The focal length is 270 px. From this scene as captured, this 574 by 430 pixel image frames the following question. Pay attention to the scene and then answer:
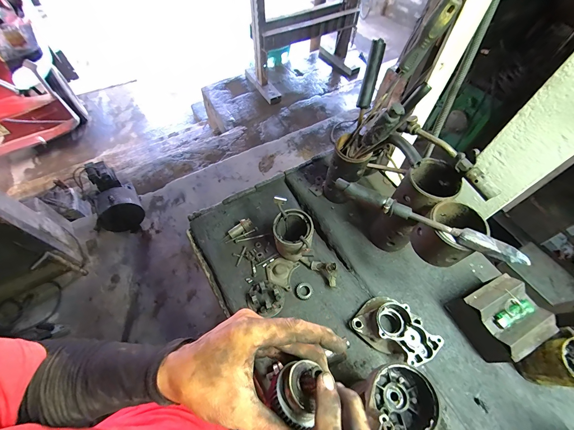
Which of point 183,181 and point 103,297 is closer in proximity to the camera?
point 103,297

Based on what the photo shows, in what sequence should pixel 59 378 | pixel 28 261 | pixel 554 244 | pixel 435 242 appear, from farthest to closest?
1. pixel 28 261
2. pixel 554 244
3. pixel 435 242
4. pixel 59 378

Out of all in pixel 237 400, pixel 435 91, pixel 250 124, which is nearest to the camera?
pixel 237 400

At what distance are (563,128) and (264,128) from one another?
7.291 ft

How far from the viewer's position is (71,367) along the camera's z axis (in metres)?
0.270

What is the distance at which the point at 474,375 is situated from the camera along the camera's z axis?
515 millimetres

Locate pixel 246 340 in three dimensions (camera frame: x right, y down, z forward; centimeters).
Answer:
(-3.4, 10.5, 22.4)

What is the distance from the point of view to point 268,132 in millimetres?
2518

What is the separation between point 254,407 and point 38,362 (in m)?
0.227

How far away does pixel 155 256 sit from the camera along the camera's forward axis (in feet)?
5.498

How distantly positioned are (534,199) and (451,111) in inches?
46.71

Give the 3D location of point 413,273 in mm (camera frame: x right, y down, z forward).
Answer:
(291, 135, 615)

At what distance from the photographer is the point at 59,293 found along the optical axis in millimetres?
1460

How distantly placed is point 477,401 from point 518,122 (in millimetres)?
565

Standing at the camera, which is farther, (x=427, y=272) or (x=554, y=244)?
(x=554, y=244)

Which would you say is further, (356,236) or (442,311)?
(356,236)

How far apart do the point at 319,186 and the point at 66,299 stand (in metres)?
1.584

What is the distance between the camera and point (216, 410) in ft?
0.710

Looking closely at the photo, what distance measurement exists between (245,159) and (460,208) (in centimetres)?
168.5

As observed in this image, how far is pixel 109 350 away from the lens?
0.284m

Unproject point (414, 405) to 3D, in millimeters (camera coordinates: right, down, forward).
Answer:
(182, 273, 380)

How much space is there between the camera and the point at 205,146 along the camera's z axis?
7.755 ft

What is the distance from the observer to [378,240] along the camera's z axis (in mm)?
634
